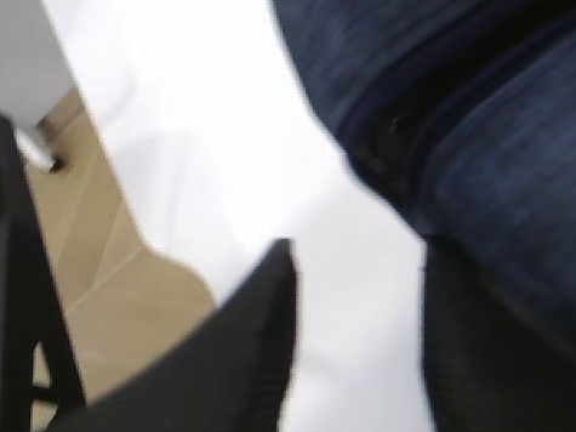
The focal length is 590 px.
Question: If I'm the end effector, what's the offset to the bag at (449, 47) from my fingertips?
Answer: right: 0.7 inches, up: 1.8 inches, forward: 0.1 inches

